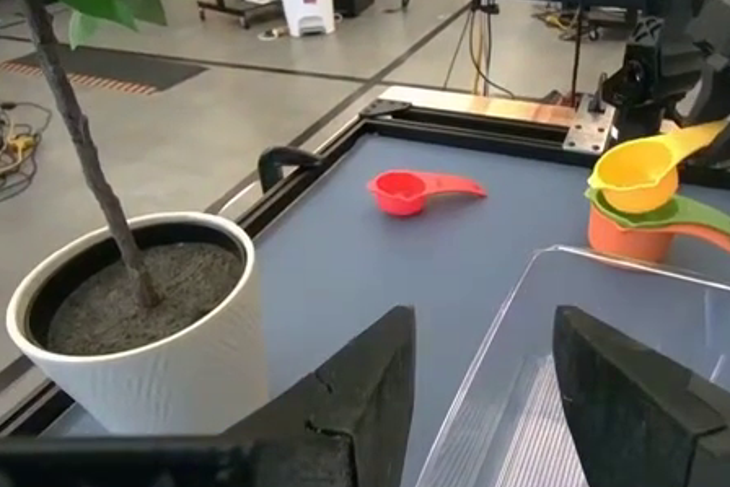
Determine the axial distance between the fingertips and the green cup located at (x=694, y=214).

Depth-wise, along the approach, the green cup located at (x=694, y=214) lies in front of the fingers by 36.4 centimetres.

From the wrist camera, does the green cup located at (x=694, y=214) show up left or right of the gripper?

Aligning the TCP with the green cup located at (x=694, y=214) requires a shift to the right.

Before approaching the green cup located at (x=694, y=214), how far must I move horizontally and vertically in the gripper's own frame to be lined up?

Aligning the claw with the green cup located at (x=694, y=214) in the gripper frame takes 22.3 centimetres to the right and 8.9 centimetres down.

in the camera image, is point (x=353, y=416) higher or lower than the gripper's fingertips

Point (x=353, y=416) is lower in the camera image.

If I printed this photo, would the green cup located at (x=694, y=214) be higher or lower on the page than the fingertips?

The green cup located at (x=694, y=214) is higher in the photo.

